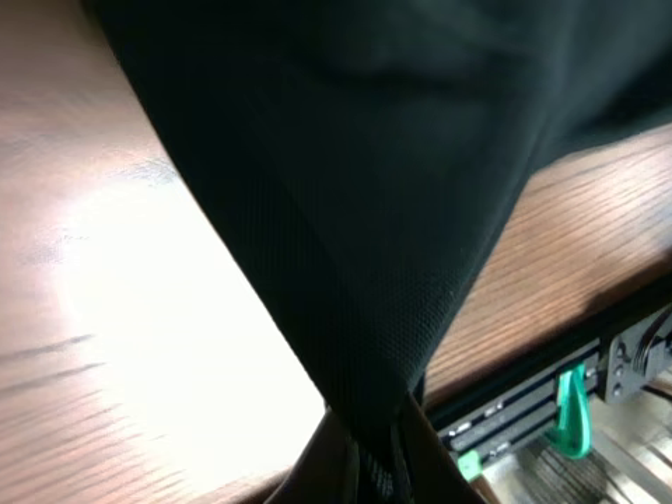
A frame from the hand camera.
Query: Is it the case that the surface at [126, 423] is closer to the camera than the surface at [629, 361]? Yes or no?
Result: Yes.
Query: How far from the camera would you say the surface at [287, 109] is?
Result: 18.9 centimetres.
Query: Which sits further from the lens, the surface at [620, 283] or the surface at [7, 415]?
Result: The surface at [620, 283].
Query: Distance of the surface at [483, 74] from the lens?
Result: 21.7 centimetres.
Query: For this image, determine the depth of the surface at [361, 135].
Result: 20.0 centimetres.
